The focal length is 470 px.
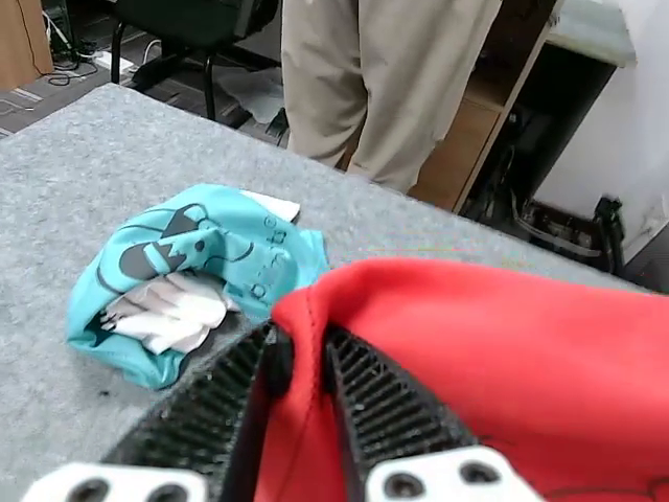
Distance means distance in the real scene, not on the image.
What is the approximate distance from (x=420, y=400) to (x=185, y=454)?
0.045 metres

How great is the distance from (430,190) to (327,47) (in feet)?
1.841

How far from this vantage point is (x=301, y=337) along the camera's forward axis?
12.8 cm

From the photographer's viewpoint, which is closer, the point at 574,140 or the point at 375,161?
the point at 375,161

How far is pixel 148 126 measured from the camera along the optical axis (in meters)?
0.627

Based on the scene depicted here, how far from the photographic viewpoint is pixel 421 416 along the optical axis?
9.0 cm

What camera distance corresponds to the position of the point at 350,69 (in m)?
0.695

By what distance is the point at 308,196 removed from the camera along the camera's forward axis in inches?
22.33

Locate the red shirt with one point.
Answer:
(470, 357)

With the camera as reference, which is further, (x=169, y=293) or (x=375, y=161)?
(x=375, y=161)

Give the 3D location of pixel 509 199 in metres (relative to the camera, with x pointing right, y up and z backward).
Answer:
(0.596, 0.143, -1.511)

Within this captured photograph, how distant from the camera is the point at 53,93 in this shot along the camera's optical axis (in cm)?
173.9

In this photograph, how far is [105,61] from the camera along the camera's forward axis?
1.946 m

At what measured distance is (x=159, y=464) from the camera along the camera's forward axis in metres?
0.079

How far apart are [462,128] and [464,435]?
1.012 meters

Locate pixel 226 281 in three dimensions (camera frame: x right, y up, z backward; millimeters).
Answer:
(-83, -32, -413)

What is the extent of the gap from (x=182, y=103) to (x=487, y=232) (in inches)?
58.63

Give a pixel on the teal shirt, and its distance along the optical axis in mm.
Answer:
(200, 263), 390 mm
